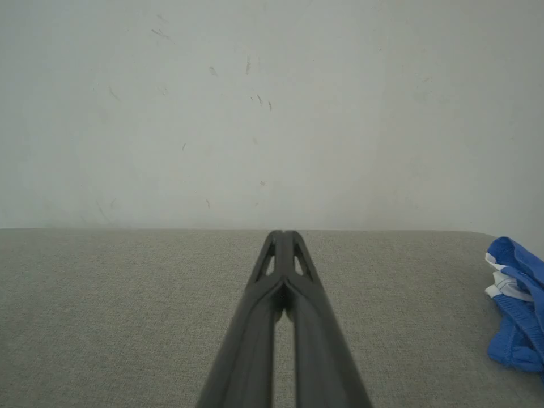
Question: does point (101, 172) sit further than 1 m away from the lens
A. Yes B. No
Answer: B

